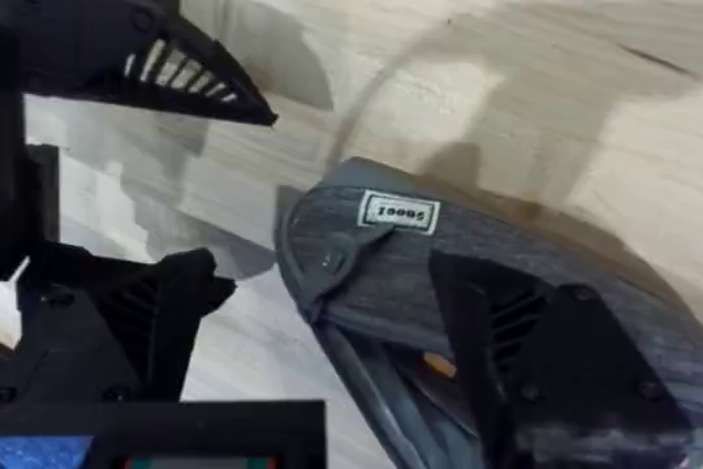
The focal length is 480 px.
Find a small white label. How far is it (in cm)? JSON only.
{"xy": [406, 213], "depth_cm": 22.8}
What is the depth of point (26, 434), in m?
0.099
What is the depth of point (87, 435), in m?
0.098
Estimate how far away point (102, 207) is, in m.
0.342
